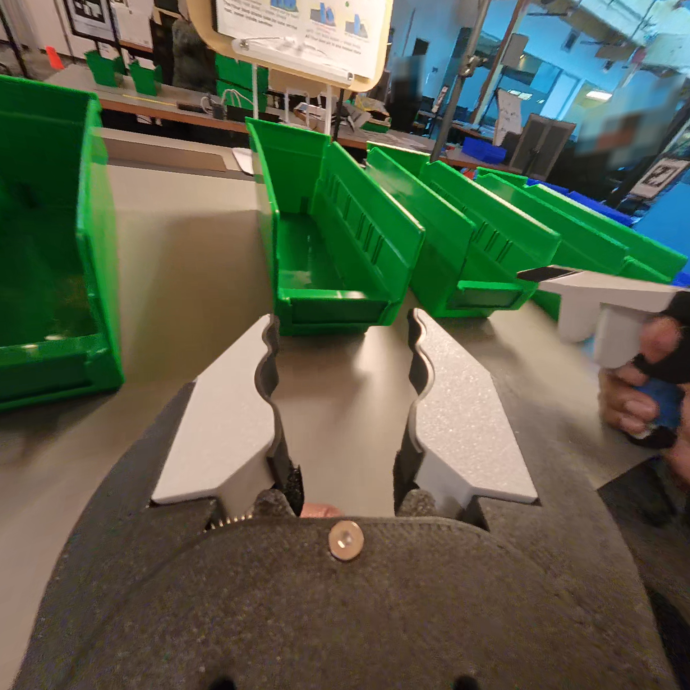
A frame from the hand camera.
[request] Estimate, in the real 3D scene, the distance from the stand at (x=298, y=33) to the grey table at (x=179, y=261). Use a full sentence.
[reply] Measured point to point, the stand at (x=298, y=33) and the grey table at (x=179, y=261) are 50.4 cm apart.
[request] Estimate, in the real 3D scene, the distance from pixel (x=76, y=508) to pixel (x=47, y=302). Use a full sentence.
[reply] Measured point to point, pixel (x=76, y=508) and pixel (x=47, y=302) are 16.2 cm apart.
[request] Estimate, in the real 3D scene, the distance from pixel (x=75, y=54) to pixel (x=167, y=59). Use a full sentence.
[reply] Measured point to point, pixel (x=75, y=54) and pixel (x=167, y=59) are 327.1 cm apart.
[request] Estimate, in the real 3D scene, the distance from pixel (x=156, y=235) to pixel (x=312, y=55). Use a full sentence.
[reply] Measured point to point, pixel (x=156, y=235) and pixel (x=312, y=55) are 47.5 cm apart.
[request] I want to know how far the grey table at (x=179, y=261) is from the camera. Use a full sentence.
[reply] From the viewpoint of this photo, the grey table at (x=179, y=261) is 28.4 cm away.
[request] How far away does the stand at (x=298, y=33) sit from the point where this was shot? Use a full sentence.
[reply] The stand at (x=298, y=33) sits 49.5 cm from the camera.
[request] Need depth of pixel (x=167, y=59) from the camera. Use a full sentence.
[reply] The scene depth at pixel (x=167, y=59) is 199.6 cm.
